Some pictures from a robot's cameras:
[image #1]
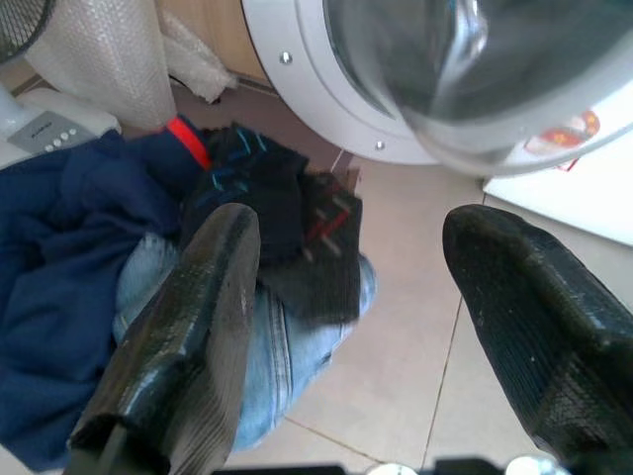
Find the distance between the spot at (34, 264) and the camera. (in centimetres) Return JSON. {"answer_cm": 32}
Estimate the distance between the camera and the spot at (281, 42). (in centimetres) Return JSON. {"answer_cm": 34}
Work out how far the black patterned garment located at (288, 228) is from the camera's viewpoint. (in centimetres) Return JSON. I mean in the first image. {"answer_cm": 26}
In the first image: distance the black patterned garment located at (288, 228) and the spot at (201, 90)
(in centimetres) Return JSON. {"answer_cm": 71}
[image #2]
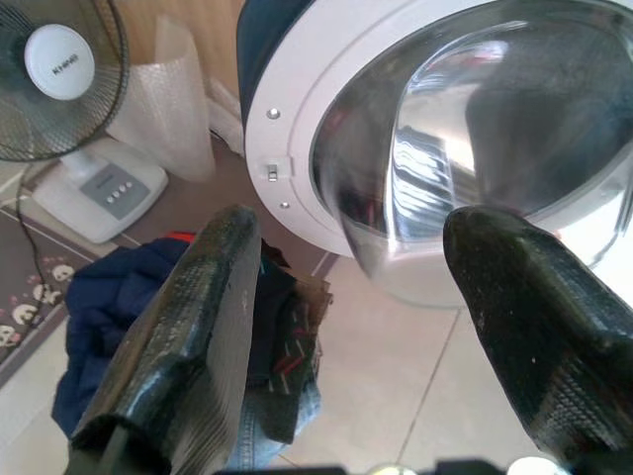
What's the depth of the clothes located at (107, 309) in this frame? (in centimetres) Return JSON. {"answer_cm": 47}
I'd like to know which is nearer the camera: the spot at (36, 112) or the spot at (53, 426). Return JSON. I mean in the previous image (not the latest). {"answer": "spot at (53, 426)"}
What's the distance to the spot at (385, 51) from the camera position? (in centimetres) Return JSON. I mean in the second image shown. {"answer_cm": 30}
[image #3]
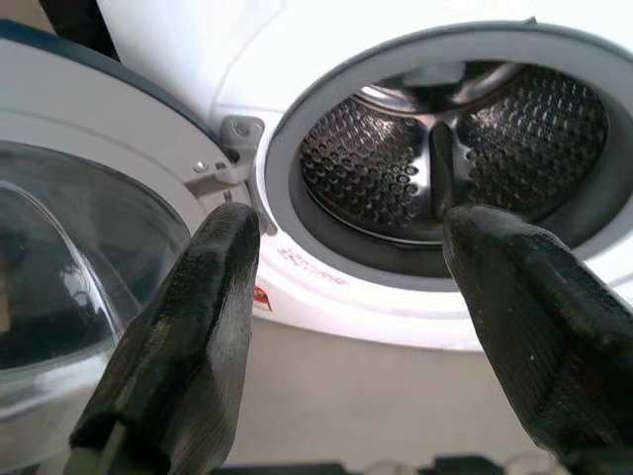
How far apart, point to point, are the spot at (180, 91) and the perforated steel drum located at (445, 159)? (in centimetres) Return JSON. {"answer_cm": 43}
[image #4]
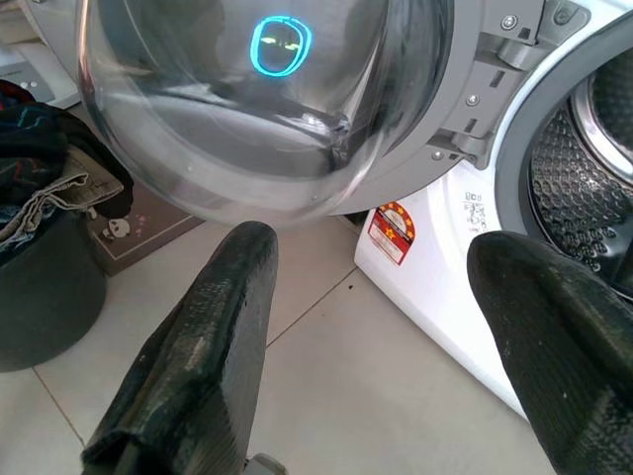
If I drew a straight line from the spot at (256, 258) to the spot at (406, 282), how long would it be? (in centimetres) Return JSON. {"answer_cm": 57}
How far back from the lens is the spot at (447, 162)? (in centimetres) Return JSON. {"answer_cm": 42}
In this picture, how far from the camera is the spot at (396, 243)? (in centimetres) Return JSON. {"answer_cm": 58}
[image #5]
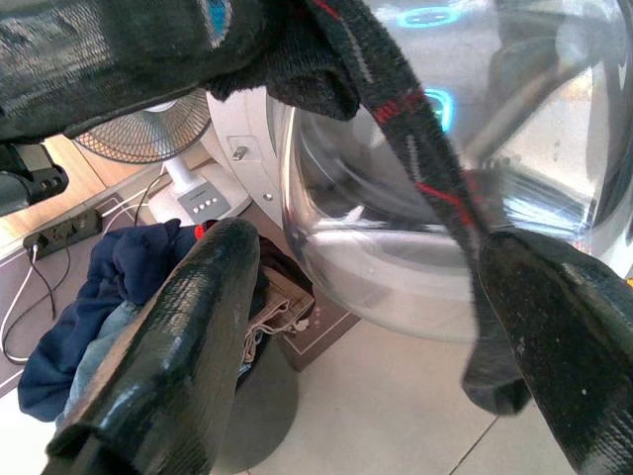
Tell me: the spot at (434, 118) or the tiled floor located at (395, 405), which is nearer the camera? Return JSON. {"answer": "spot at (434, 118)"}
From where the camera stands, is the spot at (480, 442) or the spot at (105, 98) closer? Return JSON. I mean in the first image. {"answer": "spot at (480, 442)"}
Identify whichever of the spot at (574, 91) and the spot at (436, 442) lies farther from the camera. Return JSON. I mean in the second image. {"answer": "spot at (436, 442)"}
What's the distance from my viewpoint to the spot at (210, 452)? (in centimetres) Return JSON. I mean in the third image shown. {"answer_cm": 6}
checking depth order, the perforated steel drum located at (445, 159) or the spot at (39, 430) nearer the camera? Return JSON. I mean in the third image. {"answer": "spot at (39, 430)"}
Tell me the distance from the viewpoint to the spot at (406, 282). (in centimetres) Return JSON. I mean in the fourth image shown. {"answer_cm": 63}
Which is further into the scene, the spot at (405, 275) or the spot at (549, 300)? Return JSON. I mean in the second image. {"answer": "spot at (405, 275)"}
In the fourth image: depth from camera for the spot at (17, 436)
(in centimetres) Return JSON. {"answer_cm": 52}
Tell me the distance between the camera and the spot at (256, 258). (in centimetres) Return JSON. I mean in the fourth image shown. {"answer_cm": 8}
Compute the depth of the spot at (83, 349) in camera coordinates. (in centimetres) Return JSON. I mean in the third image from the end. {"answer_cm": 32}
